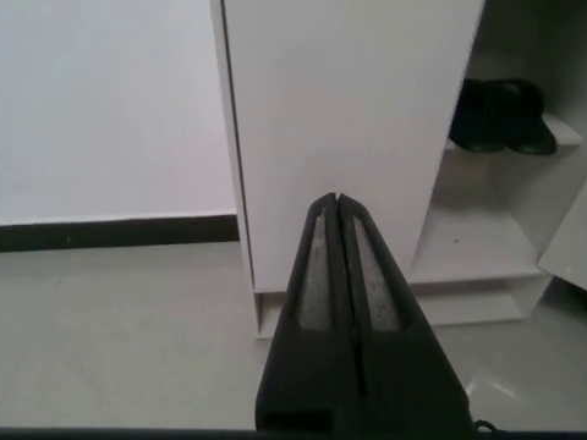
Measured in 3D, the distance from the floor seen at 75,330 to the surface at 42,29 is 46 cm.
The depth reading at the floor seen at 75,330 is 67 cm.
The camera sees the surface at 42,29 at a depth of 55 cm.
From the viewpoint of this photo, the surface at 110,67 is 58 cm away.
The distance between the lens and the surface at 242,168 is 41 cm.
